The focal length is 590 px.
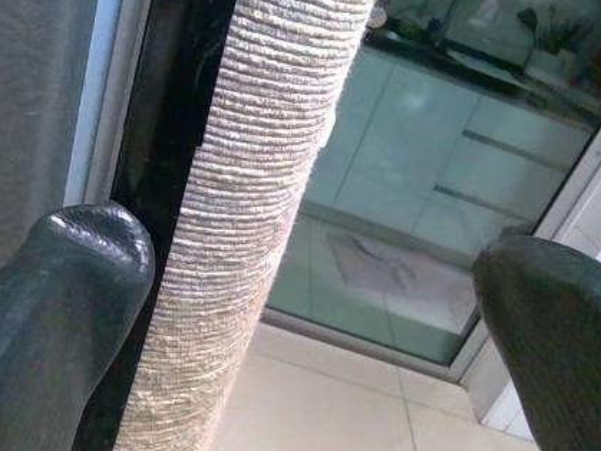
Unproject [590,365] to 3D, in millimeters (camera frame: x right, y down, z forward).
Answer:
(34, 17, 74)

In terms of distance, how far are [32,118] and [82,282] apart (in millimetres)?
31

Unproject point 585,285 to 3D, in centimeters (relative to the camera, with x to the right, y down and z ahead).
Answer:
(3.5, 0.7, 7.6)

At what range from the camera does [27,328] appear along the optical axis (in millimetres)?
65

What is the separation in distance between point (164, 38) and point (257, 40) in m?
0.013

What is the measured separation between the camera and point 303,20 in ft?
0.273

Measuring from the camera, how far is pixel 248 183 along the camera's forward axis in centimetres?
9.4

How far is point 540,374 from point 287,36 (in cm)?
5.9

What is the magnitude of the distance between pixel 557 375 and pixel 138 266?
0.062m

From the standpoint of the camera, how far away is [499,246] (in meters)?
0.096

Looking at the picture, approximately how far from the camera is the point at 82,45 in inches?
3.55

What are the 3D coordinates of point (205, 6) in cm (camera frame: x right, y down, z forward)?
(-1.3, -3.0, 7.8)

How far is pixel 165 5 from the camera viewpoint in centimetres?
7.9

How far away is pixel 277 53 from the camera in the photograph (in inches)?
3.32

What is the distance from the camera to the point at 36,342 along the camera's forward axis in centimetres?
6.7

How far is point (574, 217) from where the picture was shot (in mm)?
1128

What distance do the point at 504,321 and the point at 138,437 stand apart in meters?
0.072

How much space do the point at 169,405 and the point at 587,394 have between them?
7.6cm
